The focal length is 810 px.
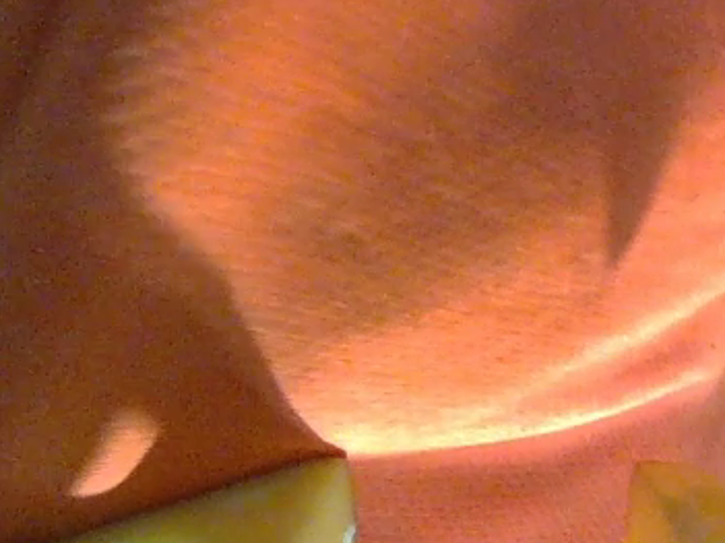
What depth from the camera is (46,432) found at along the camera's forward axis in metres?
0.070

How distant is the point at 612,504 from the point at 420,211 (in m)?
0.071

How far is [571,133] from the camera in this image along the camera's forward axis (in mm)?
82

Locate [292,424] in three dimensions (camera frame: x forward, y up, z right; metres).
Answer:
(0.087, -0.016, -0.007)

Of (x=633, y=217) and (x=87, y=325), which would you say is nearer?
(x=87, y=325)

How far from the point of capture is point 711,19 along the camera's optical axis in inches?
3.32

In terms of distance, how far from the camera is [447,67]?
2.92 inches

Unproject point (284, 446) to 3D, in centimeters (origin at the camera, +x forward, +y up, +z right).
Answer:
(8.8, -1.8, -0.8)

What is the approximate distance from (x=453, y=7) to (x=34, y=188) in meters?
0.038

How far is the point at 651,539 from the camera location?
0.078 metres

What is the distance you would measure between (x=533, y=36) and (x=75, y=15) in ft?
0.135

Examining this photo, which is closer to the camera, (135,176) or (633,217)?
(135,176)

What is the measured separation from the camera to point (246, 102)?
0.068m

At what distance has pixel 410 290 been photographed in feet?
0.267

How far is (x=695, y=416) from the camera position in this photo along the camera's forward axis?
13.5 centimetres

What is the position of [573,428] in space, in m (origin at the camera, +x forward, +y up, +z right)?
(0.118, -0.023, 0.031)

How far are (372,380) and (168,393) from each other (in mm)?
21

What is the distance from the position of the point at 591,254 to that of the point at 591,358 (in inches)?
0.72

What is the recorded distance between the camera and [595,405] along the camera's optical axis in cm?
11.6
